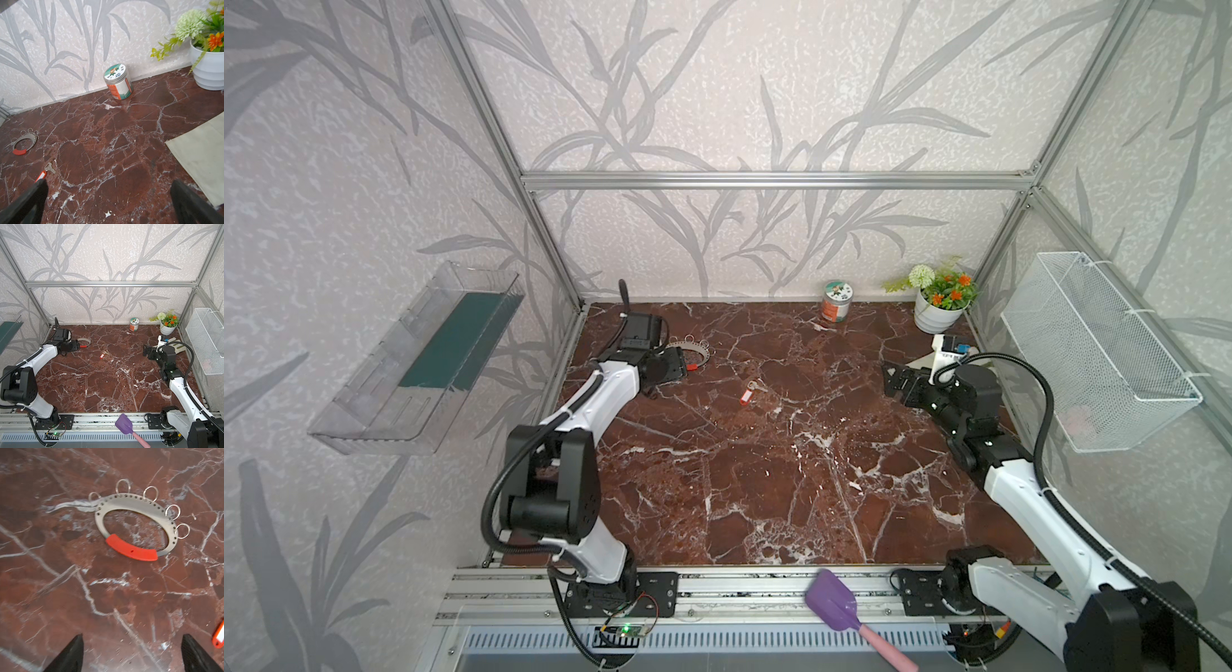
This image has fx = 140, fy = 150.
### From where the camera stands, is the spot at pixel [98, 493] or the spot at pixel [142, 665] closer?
The nearer one is the spot at pixel [142, 665].

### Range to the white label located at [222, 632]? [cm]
20 cm from the camera.

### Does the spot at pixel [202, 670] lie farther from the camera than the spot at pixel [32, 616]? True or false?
false

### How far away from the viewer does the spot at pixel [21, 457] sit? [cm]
Approximately 22 cm.

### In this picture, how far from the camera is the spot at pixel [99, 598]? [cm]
20 cm.

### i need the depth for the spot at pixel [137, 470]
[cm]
The camera is 23 cm from the spot at pixel [137, 470].

